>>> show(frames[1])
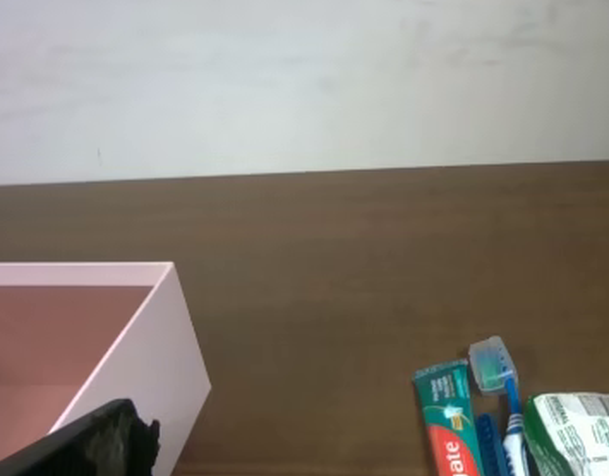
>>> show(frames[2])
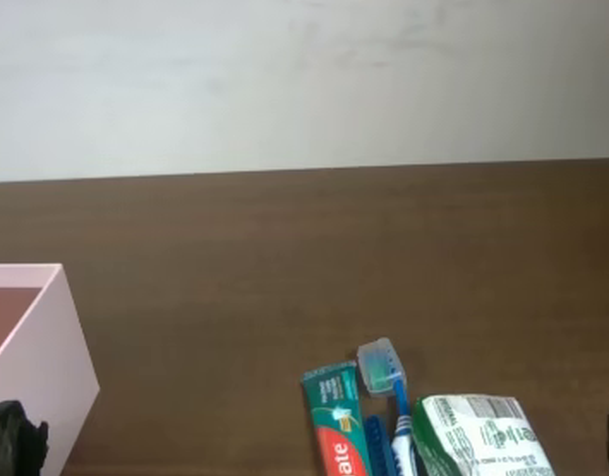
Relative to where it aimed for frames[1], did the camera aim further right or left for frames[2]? right
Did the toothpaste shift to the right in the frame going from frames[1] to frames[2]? no
